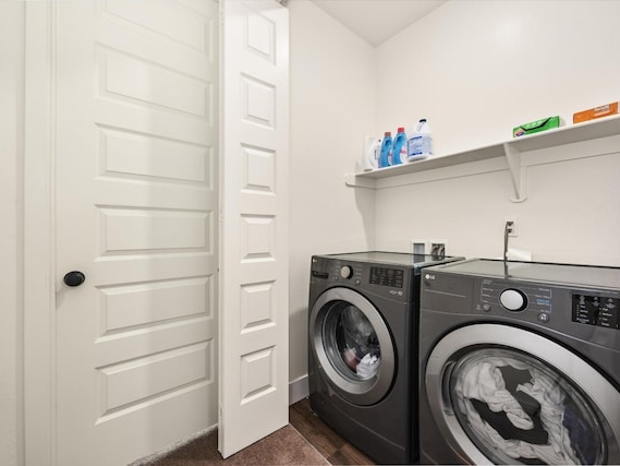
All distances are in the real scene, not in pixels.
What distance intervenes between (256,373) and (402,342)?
747 mm

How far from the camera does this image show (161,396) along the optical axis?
133 centimetres

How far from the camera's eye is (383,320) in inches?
47.0

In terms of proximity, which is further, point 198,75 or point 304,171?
point 304,171

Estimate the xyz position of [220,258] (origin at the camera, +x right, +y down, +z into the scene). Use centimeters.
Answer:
(-41, 12, 128)

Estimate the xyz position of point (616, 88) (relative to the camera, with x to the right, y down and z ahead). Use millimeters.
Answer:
(1344, -630, 1142)

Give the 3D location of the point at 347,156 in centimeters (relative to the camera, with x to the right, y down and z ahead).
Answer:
(28, -55, 197)

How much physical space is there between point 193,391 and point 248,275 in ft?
2.19

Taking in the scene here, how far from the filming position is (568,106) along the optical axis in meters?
1.27

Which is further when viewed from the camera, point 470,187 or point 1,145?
point 470,187

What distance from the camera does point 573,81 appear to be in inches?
49.4

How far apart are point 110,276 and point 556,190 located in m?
2.11

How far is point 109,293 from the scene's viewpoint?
3.90ft

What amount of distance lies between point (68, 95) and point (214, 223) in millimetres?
754

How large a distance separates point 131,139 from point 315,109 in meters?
1.09

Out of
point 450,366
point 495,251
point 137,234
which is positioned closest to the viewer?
point 450,366

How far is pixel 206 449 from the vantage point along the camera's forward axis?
1.33 metres

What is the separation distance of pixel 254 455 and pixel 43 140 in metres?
1.59

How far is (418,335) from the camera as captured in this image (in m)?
1.12

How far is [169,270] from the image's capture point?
4.37ft

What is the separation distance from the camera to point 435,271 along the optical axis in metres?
1.04

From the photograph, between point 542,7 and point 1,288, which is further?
point 542,7

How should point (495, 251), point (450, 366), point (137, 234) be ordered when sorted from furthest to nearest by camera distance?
point (495, 251) → point (137, 234) → point (450, 366)
